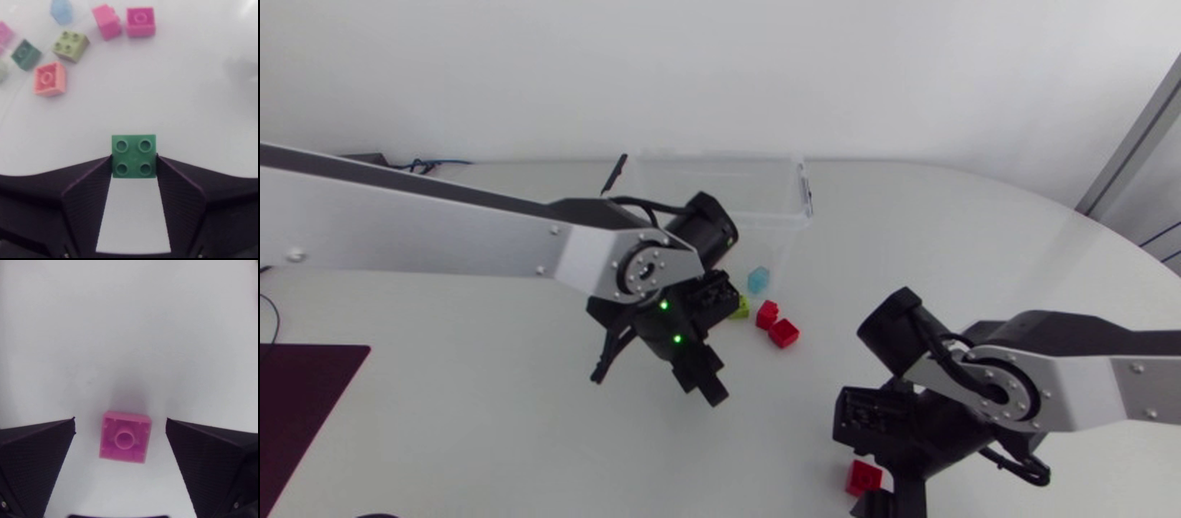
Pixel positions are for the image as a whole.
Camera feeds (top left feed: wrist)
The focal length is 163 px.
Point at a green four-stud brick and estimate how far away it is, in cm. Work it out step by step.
Position in the image: (134, 155)
Opposite edges: (134, 134), (134, 177)
Apparent size = 177 − 134 = 43 px
Physical size ≈ 2.9 cm
Distance = focal length × physical size / apparent size = 163 × 2.9 / 43 = 11.0 cm
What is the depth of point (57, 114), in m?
0.169
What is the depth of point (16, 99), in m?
0.176
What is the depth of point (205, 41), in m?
0.168
